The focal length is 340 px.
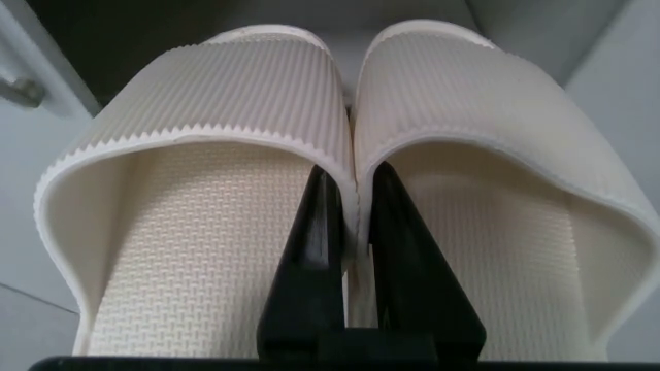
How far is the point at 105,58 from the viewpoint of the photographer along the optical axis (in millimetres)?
359

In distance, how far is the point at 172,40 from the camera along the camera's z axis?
35.8 centimetres

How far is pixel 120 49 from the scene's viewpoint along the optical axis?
0.359 metres

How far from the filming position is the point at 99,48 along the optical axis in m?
0.354

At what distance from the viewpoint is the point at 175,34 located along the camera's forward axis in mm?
354

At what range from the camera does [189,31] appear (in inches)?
13.90

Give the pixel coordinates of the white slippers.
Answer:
(207, 123)
